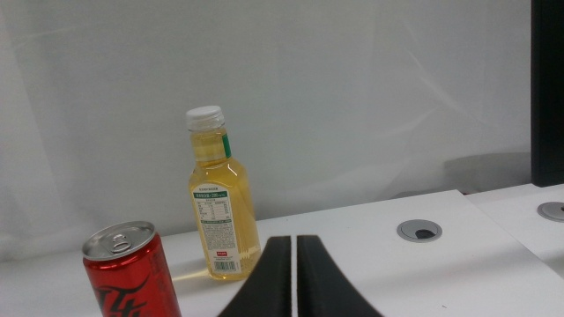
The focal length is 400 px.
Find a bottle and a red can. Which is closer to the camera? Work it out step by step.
Bottle: at (218, 185), depth ≈ 43.1 cm
Red can: at (124, 260), depth ≈ 30.4 cm
Depths: 30.4 < 43.1
Closer to the camera: red can
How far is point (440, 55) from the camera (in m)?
0.595
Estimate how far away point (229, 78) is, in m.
0.555
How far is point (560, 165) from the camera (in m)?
0.415
